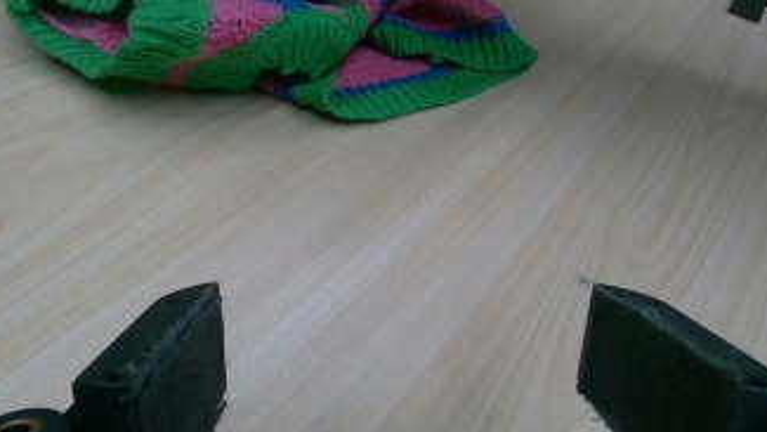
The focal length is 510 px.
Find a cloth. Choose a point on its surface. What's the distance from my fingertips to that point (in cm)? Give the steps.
Where the fingertips would meet: pixel (402, 317), depth ≈ 11.4 cm
Cloth: pixel (366, 60), depth ≈ 23.9 cm
Forward = object depth - fingertip depth = 23.9 - 11.4 = 12.5 cm
Right of the fingertips ≈ -0.6 cm
Down from the fingertips ≈ -11.2 cm
Distance = sqrt(forward^2 + right^2 + down^2) = sqrt(12.5^2 + (-0.6)^2 + (-11.2)^2) = 16.8 cm
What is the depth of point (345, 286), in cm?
16.5
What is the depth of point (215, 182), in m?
0.184
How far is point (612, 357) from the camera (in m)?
0.088
